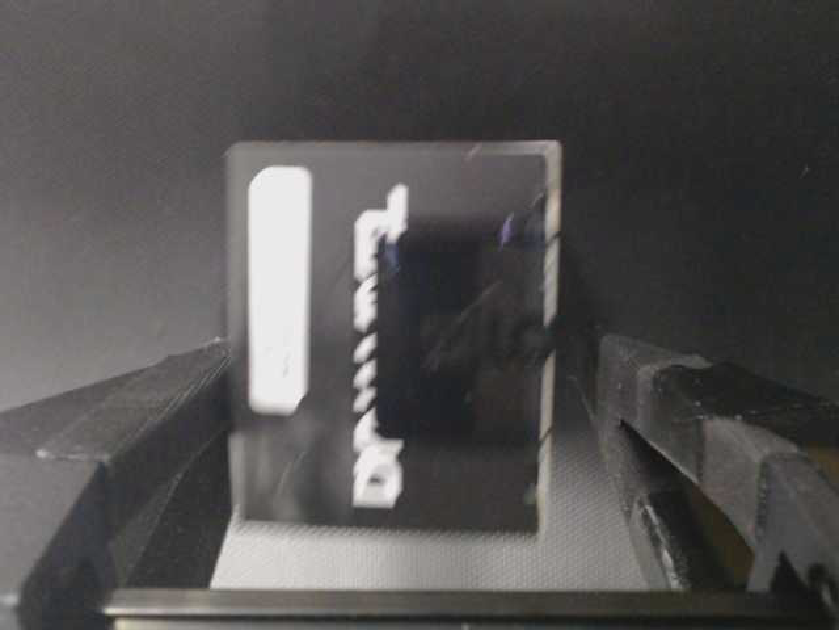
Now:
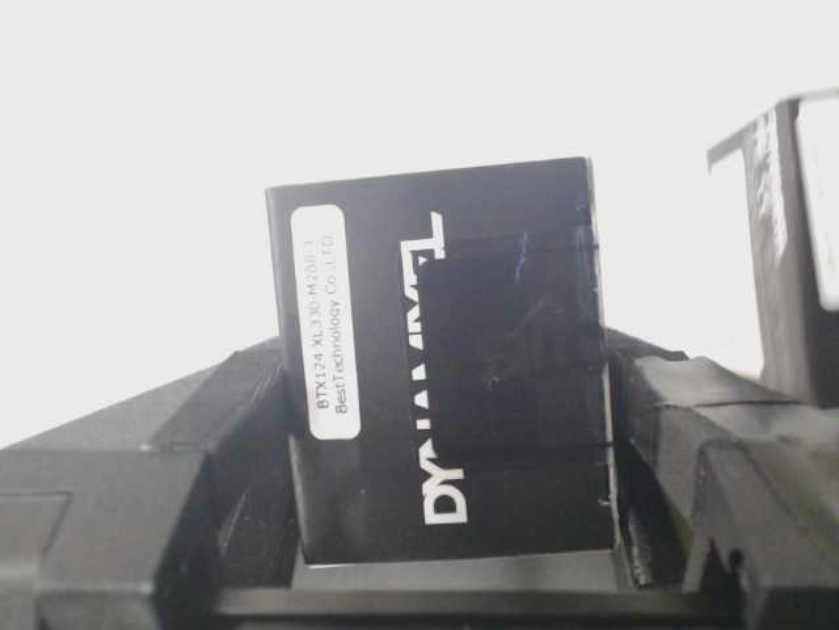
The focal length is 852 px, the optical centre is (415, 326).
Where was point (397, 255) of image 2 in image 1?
moved
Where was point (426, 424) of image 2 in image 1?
moved
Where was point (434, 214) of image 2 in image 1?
moved
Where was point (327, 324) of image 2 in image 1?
moved
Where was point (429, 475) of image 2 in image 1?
moved
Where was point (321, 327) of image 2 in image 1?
moved
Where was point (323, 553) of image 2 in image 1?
moved
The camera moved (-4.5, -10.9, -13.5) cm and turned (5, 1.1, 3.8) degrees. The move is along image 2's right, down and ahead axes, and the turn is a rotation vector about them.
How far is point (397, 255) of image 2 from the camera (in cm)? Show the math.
In image 1: it moved, so can't triangulate
Estimated depth ≈ 12.4 cm
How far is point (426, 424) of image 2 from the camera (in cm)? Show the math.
In image 1: it moved, so can't triangulate
Estimated depth ≈ 12.6 cm
